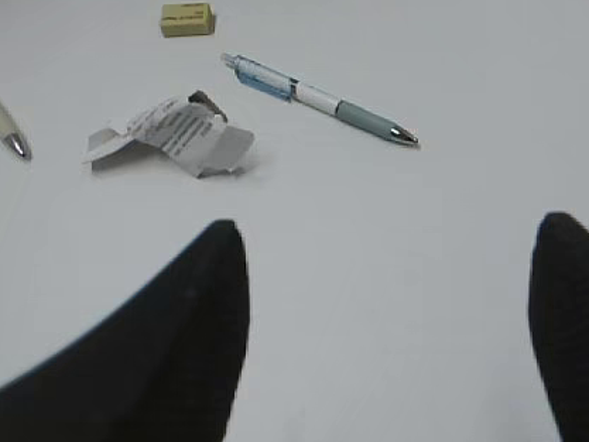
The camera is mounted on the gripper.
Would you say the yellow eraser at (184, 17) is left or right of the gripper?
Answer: Left, that's it.
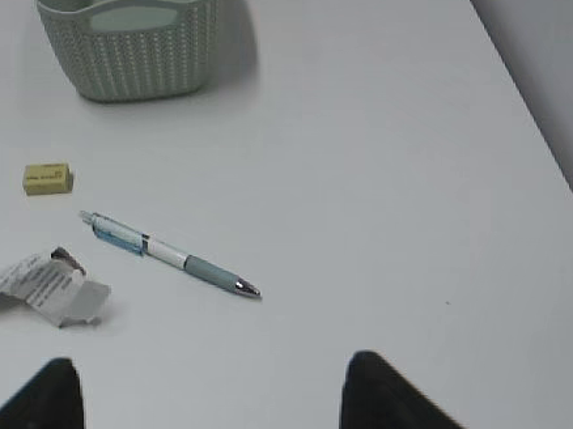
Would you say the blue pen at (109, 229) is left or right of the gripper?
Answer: Left, that's it.
